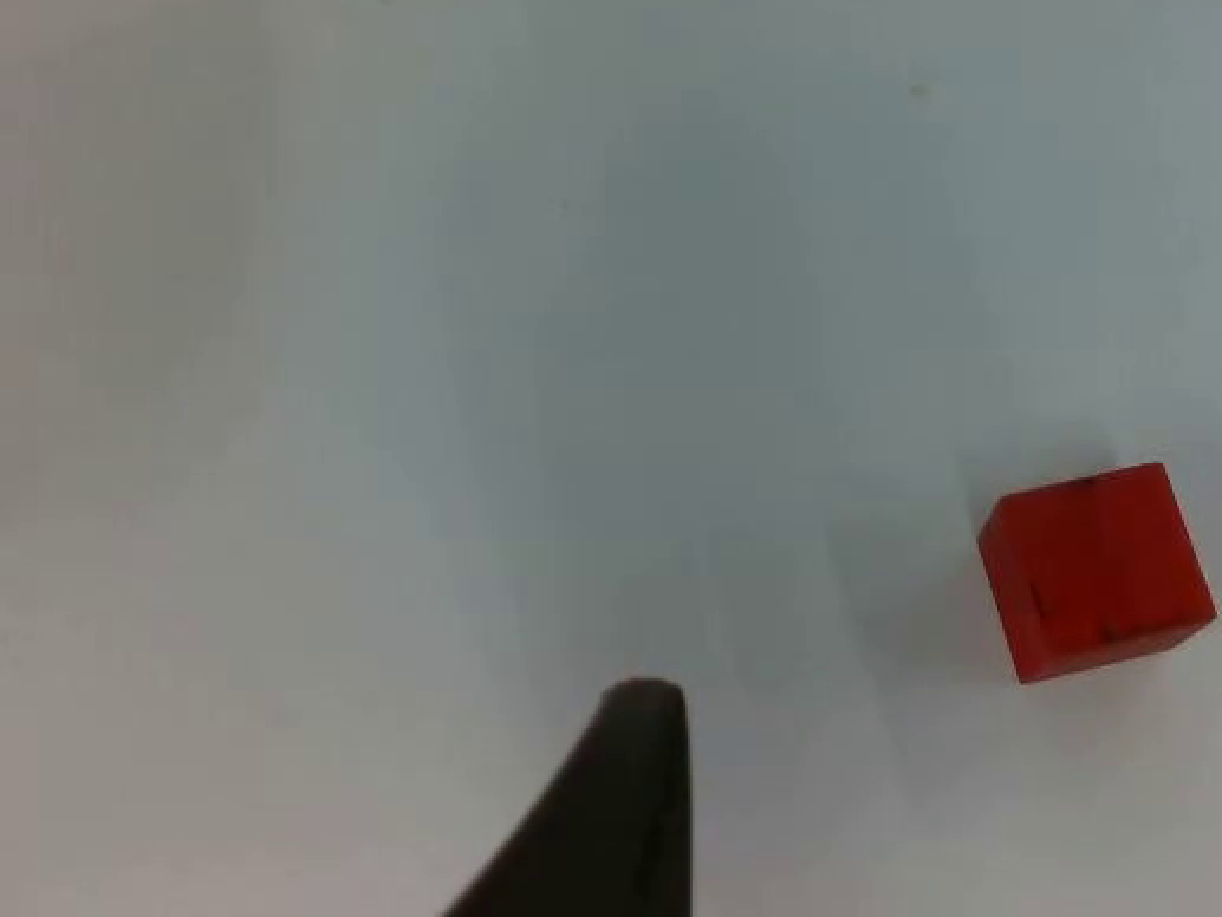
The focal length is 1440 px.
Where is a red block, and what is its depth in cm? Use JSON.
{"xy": [1090, 561], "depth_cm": 41.3}
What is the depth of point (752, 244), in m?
0.507
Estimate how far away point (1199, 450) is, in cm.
47.6
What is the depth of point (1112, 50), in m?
0.534
